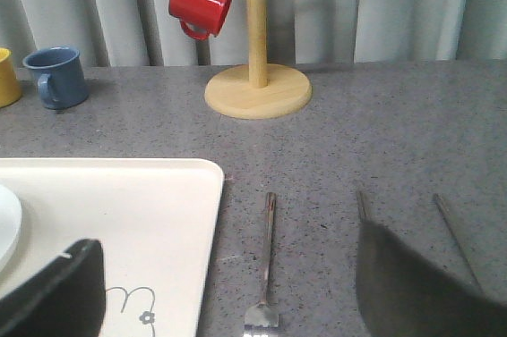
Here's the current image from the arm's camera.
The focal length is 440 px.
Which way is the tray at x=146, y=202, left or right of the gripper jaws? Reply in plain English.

To line up with the tray at x=146, y=202, the gripper must shift left.

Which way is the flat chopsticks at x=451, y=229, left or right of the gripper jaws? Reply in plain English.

To line up with the flat chopsticks at x=451, y=229, the gripper must shift right.

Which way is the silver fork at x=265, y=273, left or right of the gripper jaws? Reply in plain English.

To line up with the silver fork at x=265, y=273, the gripper must shift right.

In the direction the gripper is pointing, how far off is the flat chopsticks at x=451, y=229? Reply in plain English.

Moving straight along its axis, the tool tip reaches the level of the flat chopsticks at x=451, y=229 after 23.7 cm.

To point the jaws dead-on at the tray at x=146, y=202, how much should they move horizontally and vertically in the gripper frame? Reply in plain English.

To center the tray at x=146, y=202 on the tool axis, the gripper moves 8.3 cm left and 13.4 cm down.

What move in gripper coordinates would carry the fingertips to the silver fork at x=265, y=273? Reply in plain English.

The fingertips will meet the silver fork at x=265, y=273 after a gripper-frame move of 2.9 cm right, 15.0 cm down and 20.1 cm forward.

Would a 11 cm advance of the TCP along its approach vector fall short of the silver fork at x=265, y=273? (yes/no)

yes

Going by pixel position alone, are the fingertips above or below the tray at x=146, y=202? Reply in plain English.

The fingertips appear below the tray at x=146, y=202 in the photo.

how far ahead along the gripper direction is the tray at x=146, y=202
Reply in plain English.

Moving straight along its axis, the tool tip reaches the level of the tray at x=146, y=202 after 29.2 cm.

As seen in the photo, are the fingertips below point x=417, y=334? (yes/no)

No.

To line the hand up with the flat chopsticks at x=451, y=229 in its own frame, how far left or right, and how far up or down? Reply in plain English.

In gripper coordinates, pointing the fingers straight at the flat chopsticks at x=451, y=229 calls for a shift of 19.0 cm right and 13.0 cm down.

